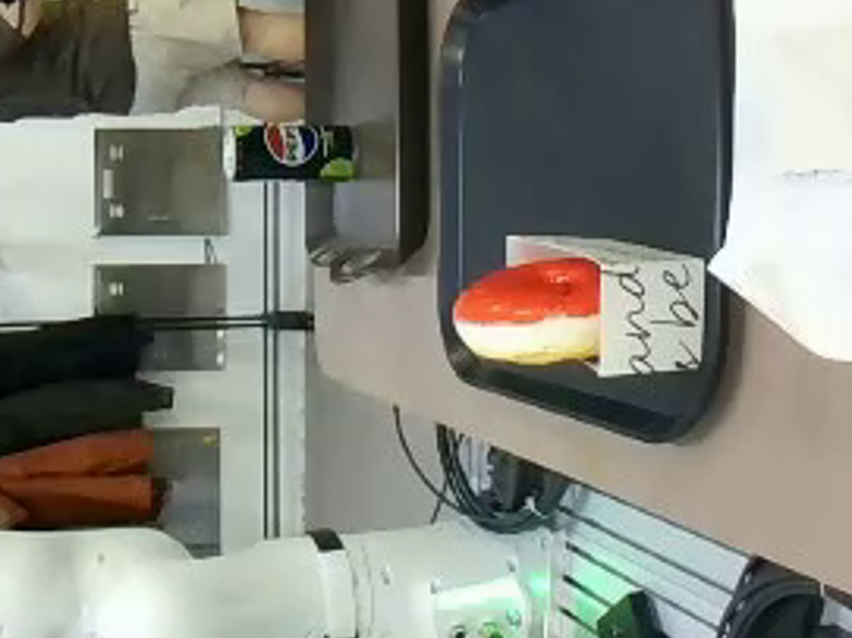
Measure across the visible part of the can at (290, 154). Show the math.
True size: about 11.2 cm
Endpoints: (227, 154), (353, 154)
Size in pixels = 353 - 227 = 126 px
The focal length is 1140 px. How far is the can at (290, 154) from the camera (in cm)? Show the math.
Distance = focal length * true size / size in pixels = 1140 * 11.2 / 126 = 101.3 cm
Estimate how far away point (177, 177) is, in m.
4.100
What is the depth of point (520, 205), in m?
0.697
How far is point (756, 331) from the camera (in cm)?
47.6
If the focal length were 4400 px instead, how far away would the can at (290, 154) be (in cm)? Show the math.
Distance = focal length * true size / size in pixels = 4400 * 11.2 / 126 = 391.1 cm
